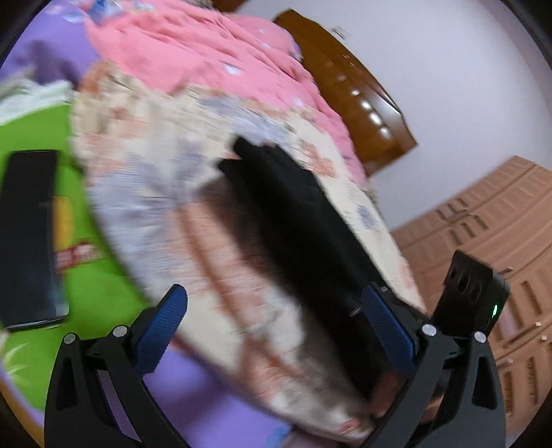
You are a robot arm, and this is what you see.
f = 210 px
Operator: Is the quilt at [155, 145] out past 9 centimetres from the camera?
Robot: Yes.
